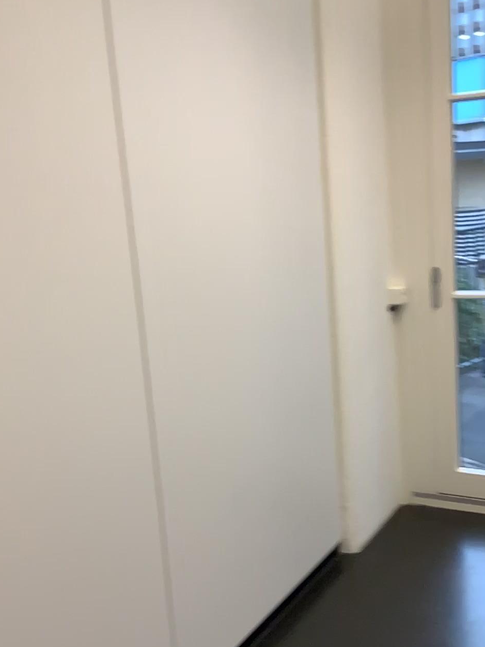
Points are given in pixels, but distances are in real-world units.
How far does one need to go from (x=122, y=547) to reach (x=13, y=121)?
3.40ft

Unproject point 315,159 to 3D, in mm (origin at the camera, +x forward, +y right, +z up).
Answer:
(2942, 260, 577)

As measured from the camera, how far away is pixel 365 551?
10.6 ft

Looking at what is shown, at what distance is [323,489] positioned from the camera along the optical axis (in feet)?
10.2

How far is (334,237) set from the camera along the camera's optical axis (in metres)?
3.04

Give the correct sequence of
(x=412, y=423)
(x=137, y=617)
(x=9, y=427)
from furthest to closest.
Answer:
(x=412, y=423)
(x=137, y=617)
(x=9, y=427)

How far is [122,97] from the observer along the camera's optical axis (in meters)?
2.04

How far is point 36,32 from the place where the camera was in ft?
5.86

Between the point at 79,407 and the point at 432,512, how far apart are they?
83.1 inches

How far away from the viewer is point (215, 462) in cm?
244

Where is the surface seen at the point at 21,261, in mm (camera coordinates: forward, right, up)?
(1748, -456, 129)

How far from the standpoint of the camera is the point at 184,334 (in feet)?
7.45

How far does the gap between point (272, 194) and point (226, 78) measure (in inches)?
16.4

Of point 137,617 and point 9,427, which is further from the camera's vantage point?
point 137,617

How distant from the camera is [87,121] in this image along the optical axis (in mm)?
1936

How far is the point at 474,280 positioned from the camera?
350cm

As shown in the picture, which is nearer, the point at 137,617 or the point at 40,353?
the point at 40,353

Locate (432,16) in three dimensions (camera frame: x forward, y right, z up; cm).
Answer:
(326, 75, 120)

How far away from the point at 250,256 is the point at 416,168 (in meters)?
1.16

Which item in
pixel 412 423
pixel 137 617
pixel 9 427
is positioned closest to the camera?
pixel 9 427

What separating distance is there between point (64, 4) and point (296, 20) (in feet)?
3.85

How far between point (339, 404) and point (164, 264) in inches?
46.2
